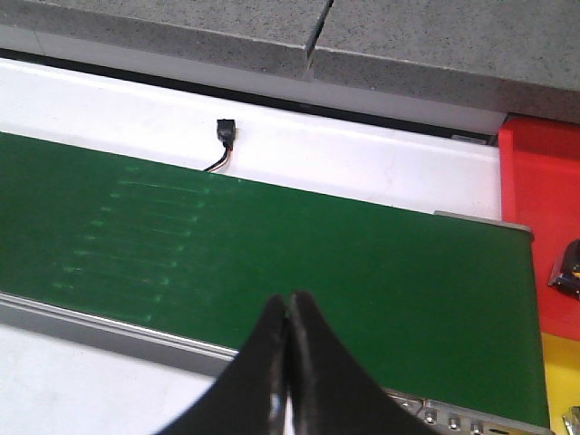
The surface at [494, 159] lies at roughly 501 millimetres from the camera.
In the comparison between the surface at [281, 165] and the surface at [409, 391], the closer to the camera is the surface at [409, 391].
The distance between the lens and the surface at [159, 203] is 371 millimetres.
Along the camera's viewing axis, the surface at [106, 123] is 530 millimetres out.
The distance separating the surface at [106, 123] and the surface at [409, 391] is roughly 437 millimetres.
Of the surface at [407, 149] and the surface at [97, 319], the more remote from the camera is the surface at [407, 149].
